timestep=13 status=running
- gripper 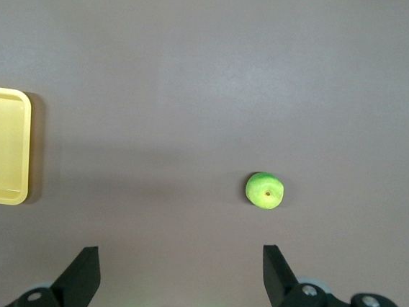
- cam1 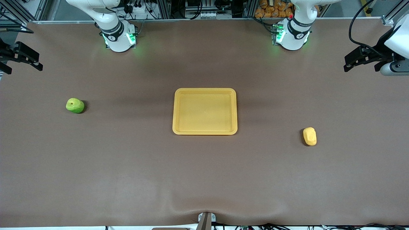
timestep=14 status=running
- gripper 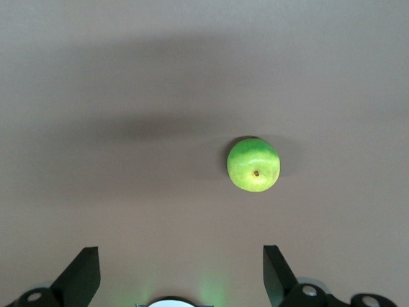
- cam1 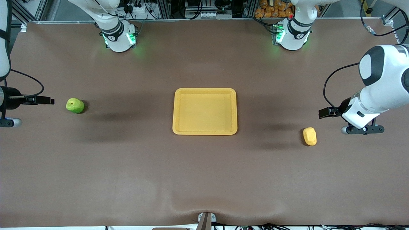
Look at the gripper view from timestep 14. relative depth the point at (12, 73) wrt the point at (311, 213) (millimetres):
-102
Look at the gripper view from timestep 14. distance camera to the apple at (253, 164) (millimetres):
413
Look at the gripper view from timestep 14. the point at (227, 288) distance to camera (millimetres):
629
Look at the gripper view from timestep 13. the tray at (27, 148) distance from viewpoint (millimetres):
609
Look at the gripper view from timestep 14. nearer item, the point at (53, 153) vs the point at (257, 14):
point at (257, 14)
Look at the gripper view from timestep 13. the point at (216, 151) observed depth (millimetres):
649
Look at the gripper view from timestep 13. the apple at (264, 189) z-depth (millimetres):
601
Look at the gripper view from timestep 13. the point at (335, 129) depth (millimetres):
644
